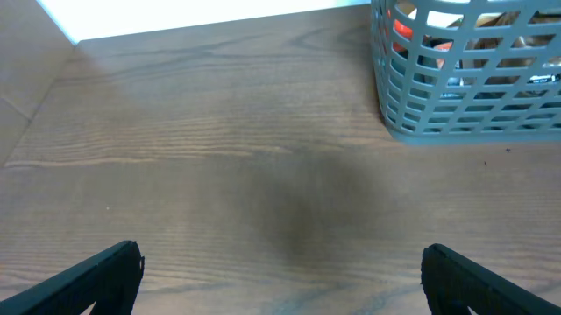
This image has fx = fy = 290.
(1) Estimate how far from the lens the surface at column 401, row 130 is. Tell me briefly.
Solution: Somewhere near 37 cm.
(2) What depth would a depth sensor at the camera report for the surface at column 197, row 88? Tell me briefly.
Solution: 52 cm from the camera.
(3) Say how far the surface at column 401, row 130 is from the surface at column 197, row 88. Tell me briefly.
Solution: That's roughly 36 cm.
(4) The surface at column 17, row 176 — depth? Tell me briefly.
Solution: I'd estimate 47 cm.
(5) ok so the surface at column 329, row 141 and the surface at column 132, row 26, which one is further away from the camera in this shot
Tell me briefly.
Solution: the surface at column 132, row 26
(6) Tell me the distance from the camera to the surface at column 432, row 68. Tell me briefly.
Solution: The surface at column 432, row 68 sits about 26 cm away.
